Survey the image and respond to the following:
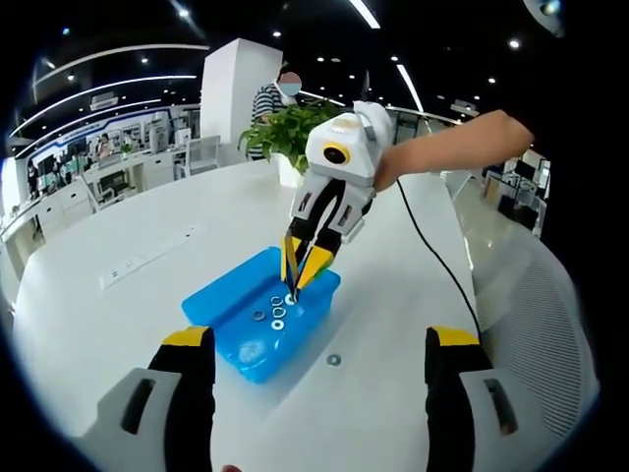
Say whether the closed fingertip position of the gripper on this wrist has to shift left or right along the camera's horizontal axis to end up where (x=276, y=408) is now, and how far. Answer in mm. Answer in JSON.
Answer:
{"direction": "left", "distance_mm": 45}

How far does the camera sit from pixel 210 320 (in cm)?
22.5

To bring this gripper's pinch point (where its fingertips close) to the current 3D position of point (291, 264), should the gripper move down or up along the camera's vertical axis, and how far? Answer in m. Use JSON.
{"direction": "up", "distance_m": 0.031}

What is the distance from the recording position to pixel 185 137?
2.504 meters

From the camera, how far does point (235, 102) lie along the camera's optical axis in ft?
8.016

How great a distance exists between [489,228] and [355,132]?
393.6 centimetres

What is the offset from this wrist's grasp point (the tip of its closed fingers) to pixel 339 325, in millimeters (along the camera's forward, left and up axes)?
(137, -24, -58)

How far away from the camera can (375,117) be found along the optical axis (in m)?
0.171

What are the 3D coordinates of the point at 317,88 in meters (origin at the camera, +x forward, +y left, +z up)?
(4.530, 0.020, 3.927)

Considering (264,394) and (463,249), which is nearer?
(264,394)

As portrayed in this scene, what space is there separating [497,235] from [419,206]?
323.1 centimetres

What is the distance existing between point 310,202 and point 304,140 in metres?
0.470

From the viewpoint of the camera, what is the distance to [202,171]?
2109mm

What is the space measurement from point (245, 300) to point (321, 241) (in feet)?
0.487

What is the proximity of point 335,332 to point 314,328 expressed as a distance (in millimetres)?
27

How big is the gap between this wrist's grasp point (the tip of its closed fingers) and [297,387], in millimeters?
117

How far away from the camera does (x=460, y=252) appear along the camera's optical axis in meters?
0.439

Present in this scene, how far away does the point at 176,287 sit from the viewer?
0.270 meters

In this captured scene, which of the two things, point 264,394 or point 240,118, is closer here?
point 264,394

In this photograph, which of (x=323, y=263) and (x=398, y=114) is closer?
(x=323, y=263)

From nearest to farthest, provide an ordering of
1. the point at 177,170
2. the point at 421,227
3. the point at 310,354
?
the point at 310,354 → the point at 421,227 → the point at 177,170

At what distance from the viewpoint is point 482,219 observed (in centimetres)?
305.3

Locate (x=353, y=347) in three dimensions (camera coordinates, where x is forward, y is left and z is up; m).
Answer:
(0.223, -0.042, -0.134)

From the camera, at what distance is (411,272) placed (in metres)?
0.361

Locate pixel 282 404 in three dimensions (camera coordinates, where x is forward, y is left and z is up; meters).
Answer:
(0.154, 0.036, -0.167)

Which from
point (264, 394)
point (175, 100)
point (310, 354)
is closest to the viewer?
point (264, 394)

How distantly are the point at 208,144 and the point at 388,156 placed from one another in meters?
2.480
